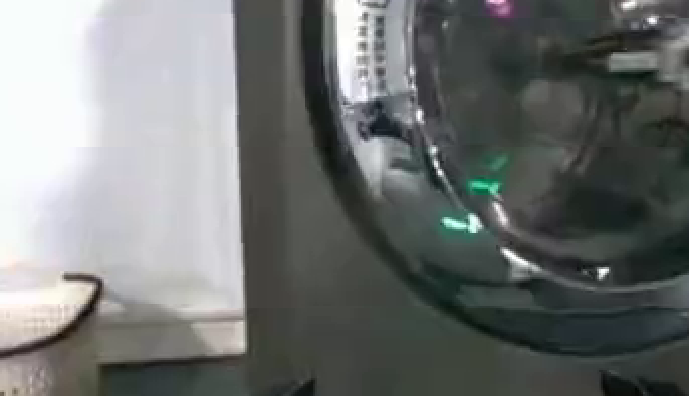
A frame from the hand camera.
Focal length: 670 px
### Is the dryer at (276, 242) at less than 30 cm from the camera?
nope

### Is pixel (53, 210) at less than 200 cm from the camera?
yep

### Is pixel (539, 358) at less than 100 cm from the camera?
yep

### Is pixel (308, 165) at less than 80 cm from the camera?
yep

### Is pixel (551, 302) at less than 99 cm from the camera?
yep

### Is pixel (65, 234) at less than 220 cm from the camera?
yep

